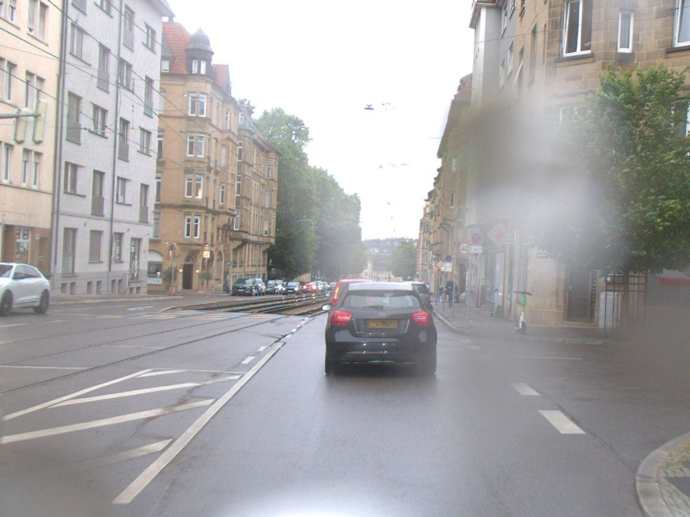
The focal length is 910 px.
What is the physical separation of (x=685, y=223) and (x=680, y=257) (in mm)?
895

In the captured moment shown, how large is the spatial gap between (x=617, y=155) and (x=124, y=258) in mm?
43082

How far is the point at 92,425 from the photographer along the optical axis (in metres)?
9.07

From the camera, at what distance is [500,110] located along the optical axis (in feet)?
150

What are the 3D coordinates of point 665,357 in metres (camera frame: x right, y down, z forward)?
(6.28, 1.84, 17.30)

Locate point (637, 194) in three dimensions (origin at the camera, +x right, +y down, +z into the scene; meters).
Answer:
(7.46, -1.56, 22.61)

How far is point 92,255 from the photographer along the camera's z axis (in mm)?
54877

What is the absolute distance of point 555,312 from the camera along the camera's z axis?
31002 mm

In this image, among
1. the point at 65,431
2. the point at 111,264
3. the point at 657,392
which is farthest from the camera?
the point at 111,264

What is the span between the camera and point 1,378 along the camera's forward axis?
12.6 m

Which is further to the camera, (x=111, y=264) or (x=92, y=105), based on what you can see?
(x=111, y=264)

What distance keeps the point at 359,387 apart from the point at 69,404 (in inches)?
164

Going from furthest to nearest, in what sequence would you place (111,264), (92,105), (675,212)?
(111,264)
(92,105)
(675,212)

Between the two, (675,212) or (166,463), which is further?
(675,212)

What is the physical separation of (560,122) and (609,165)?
1873 millimetres

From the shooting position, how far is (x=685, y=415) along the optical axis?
940 cm

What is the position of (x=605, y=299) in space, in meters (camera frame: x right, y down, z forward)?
(8.52, 1.29, 29.03)

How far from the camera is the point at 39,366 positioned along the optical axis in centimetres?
1443

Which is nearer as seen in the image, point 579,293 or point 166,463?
point 166,463

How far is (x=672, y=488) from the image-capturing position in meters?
6.10

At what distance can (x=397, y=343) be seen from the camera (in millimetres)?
13575

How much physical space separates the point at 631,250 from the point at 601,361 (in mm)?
6545

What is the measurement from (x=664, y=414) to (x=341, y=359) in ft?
17.7
